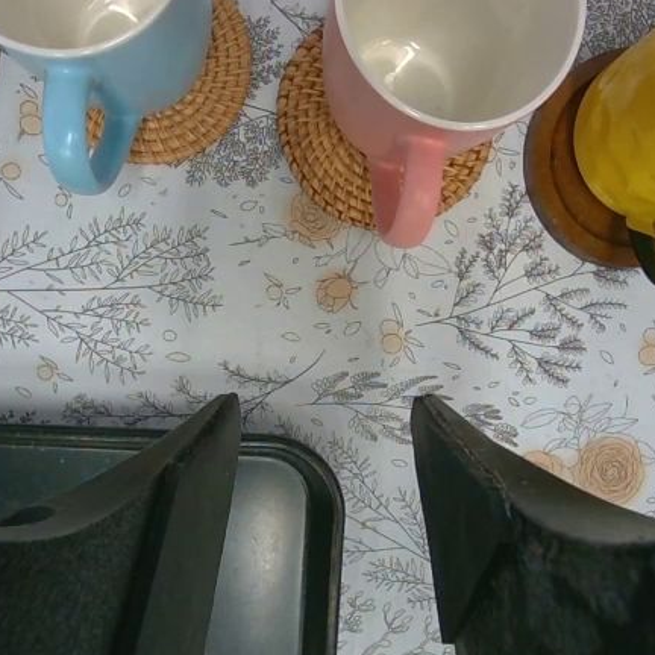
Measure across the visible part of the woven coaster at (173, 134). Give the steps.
Actual size ≈ 7.7 cm
Edges: (168, 163), (241, 15)
Apparent size = sqrt((241 - 168)^2 + (163 - 15)^2) = 165 px
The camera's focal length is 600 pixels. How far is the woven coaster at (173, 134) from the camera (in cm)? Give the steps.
Distance from the camera = focal length * actual size / apparent size = 600 * 7.7 / 165 = 28.0 cm
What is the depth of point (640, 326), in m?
0.310
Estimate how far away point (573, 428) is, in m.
0.310
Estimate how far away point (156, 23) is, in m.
0.179
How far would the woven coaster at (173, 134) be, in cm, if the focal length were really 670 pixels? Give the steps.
Distance from the camera = focal length * actual size / apparent size = 670 * 7.7 / 165 = 31.3 cm
